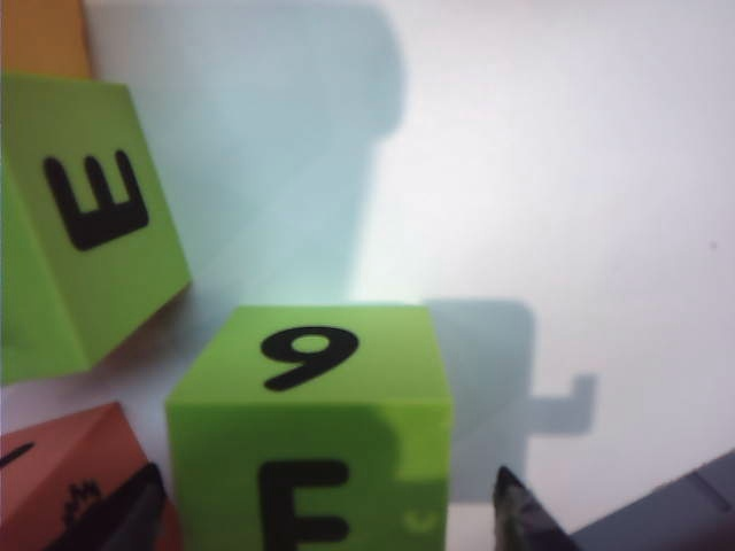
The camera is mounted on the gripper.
Relative move from jaws to the green block at pixel x=93, y=257? Answer in mm.
=> Left 44 mm, up 35 mm and forward 22 mm
